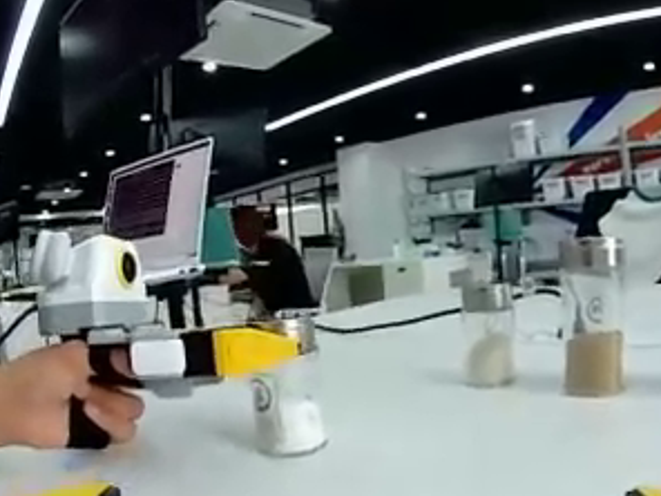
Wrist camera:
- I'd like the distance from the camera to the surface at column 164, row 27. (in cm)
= 73.1
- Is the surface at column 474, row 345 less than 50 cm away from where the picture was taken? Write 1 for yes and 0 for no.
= 1
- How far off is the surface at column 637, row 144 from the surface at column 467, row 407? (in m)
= 5.032
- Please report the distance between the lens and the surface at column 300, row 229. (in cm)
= 605.2
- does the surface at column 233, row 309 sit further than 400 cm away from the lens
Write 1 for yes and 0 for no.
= 0
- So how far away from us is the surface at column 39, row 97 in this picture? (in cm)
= 398.1
